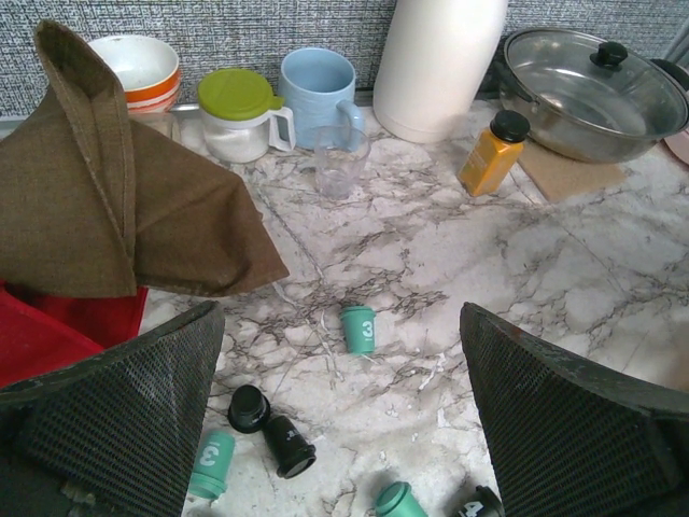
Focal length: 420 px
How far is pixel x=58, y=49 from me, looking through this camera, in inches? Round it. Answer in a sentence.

Pixel x=58, y=49 lies at roughly 13 inches from the camera.

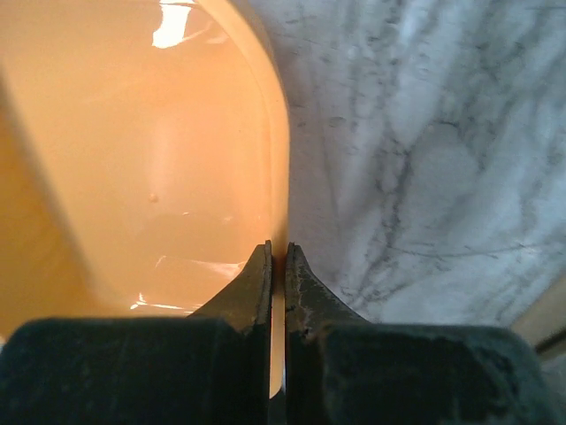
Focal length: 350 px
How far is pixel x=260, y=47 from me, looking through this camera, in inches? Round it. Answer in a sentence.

Pixel x=260, y=47 lies at roughly 4 inches from the camera.

